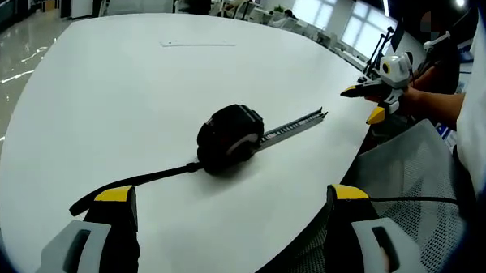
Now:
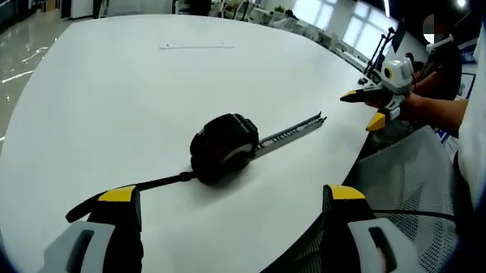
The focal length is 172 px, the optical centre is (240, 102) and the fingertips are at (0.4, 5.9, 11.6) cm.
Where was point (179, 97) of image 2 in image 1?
[183, 92]
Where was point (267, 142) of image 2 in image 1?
[270, 135]
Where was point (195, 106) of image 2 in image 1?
[199, 100]
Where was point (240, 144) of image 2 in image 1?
[246, 133]
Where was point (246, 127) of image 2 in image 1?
[252, 116]
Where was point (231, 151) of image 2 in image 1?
[237, 141]
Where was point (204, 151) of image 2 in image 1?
[211, 142]
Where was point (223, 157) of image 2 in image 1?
[229, 147]
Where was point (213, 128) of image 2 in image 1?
[220, 118]
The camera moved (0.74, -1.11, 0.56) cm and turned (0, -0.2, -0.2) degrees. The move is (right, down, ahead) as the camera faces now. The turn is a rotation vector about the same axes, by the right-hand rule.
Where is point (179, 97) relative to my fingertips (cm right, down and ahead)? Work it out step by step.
In image 1: (183, 92)
Lens distortion: small
With the camera's turn undone = (183, 92) rotated by (0, 0.2, 0.2) degrees = (184, 92)
Disparity in x = 184 - 179 = 5 px, too small to triangulate
Depth ≈ 33.0 cm
Right of the camera ≈ -12.1 cm
Down from the camera ≈ -1.0 cm
Offset = (right, down, depth) - fingertips = (-12.1, -1.0, 33.0) - (0.4, 5.9, 11.6) = (-12.5, -6.9, 21.4) cm
If I closed now, would that point be between the fingertips? no
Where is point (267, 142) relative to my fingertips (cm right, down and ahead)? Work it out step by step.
In image 1: (270, 135)
Lens distortion: small
With the camera's turn undone = (270, 135) rotated by (0, 0.2, 0.2) degrees = (271, 135)
Disparity in y = 135 - 142 = -7 px, too small to triangulate
Depth ≈ 28.9 cm
Right of the camera ≈ 4.7 cm
Down from the camera ≈ 7.0 cm
Offset = (right, down, depth) - fingertips = (4.7, 7.0, 28.9) - (0.4, 5.9, 11.6) = (4.3, 1.1, 17.3) cm
If I closed now, would that point be between the fingertips? no
